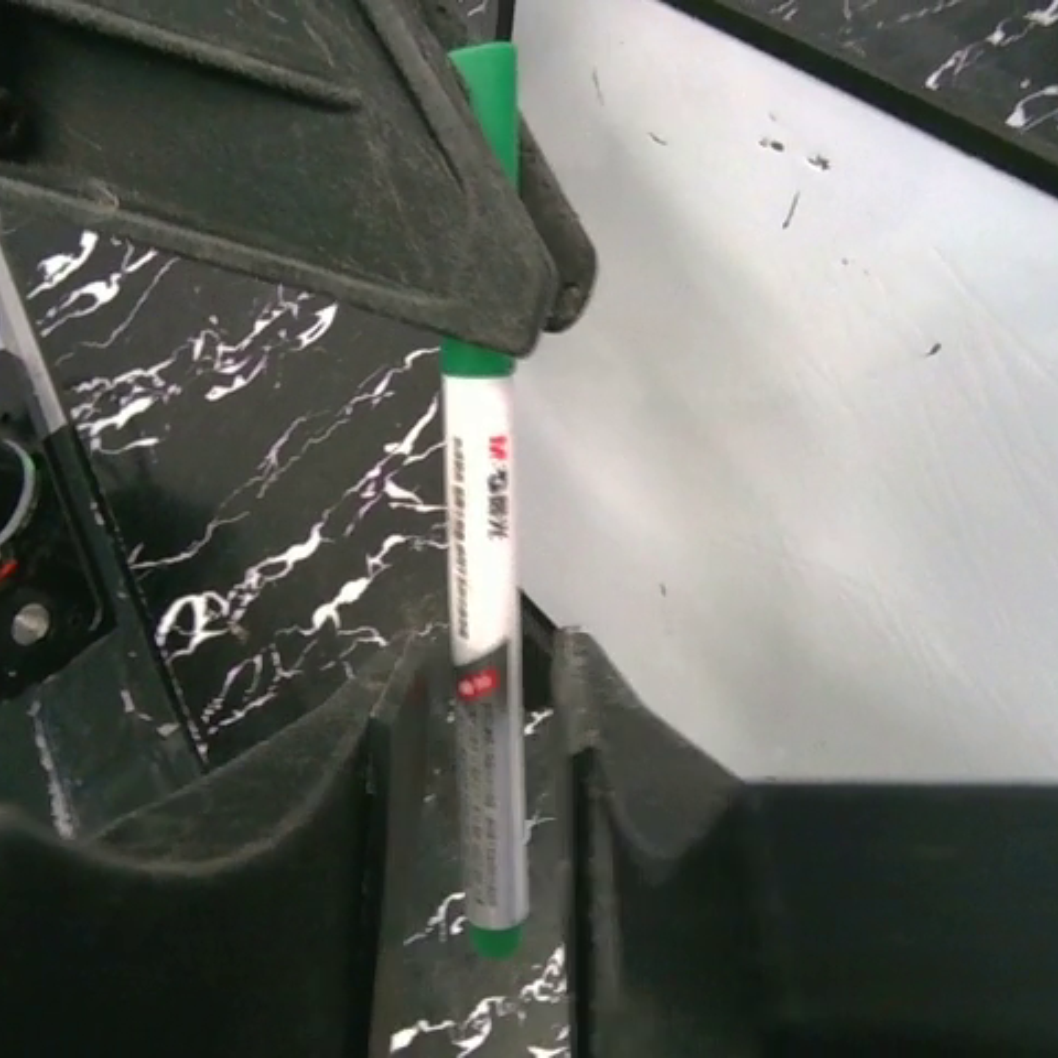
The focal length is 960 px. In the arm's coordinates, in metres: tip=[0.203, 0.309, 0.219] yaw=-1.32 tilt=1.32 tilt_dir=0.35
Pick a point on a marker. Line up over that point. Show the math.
Marker: at (479, 483)
Where the gripper would land: (487, 652)
Gap right in the picture ≈ 0.010 m
Gap up in the picture ≈ 0.014 m
Picture right, in the arm's axes = (cos(yaw), sin(yaw)) = (cos(-1.32), sin(-1.32)) = (0.248, -0.969)
Picture up, in the arm's axes = (-sin(yaw), cos(yaw)) = (0.969, 0.248)
Move = gap right × picture right + gap up × picture up = 0.010 × (0.248, -0.969) + 0.014 × (0.969, 0.248) = (0.016, -0.006) m
Goal = tip + move = (0.203, 0.309) + (0.016, -0.006) = (0.219, 0.303) m
Distance to move = √(0.016² + (-0.006)²) = 0.017 m
Already lined up (within 0.02 m)? 0.017 < 0.02, so yes
